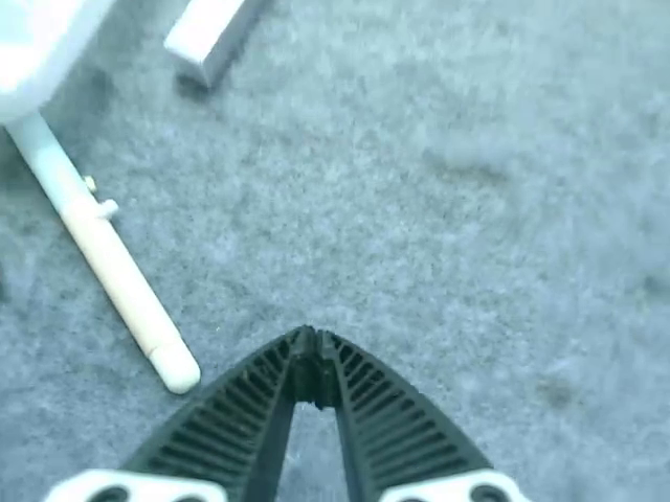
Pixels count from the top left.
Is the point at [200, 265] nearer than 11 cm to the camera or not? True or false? False.
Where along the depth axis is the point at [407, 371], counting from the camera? 16.1 cm.
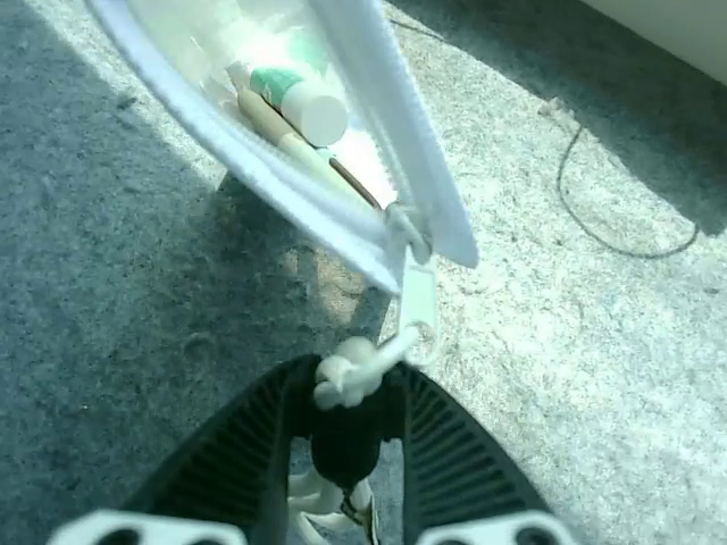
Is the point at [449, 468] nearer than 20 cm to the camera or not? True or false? True.
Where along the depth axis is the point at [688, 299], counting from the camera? 30.0 cm.
